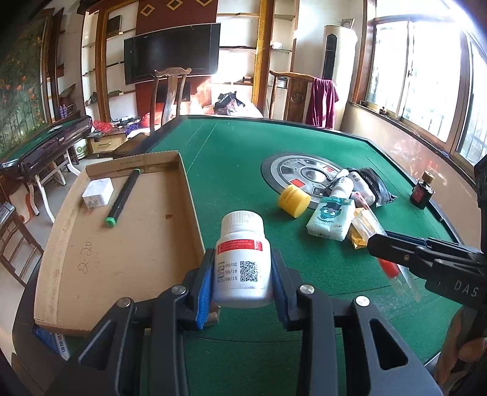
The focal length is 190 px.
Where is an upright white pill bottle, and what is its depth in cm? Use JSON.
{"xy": [242, 259], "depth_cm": 9.3}
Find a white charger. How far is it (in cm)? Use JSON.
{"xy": [97, 193], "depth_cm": 22.1}
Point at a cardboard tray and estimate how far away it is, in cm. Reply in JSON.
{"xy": [189, 195], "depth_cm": 23.0}
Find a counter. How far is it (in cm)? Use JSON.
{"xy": [231, 171], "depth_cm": 36.0}
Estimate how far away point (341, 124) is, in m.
1.820
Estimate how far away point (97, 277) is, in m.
0.152
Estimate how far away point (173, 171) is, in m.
0.328
